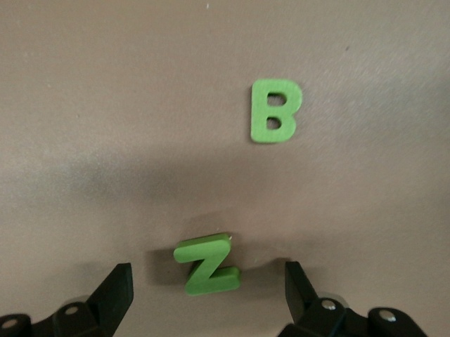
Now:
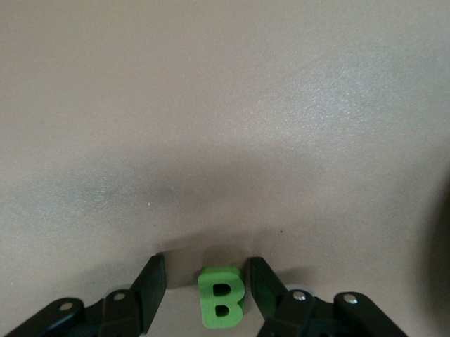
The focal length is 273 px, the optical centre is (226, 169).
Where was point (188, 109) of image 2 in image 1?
out of view
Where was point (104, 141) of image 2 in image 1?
out of view
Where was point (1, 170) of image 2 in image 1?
out of view
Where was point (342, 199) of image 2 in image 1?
[420, 18]
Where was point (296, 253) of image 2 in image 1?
[359, 75]
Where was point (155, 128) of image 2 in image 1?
out of view
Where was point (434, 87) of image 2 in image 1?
out of view
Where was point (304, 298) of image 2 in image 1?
on the gripper
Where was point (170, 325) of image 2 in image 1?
[211, 145]
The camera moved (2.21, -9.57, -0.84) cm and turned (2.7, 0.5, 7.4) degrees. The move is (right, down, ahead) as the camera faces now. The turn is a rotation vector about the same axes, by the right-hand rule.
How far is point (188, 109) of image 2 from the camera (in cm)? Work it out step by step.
Match in image 1: out of view, so can't triangulate
Depth ≈ 14.7 cm
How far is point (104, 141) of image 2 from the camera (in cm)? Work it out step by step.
Match in image 1: out of view, so can't triangulate
Depth ≈ 15.2 cm
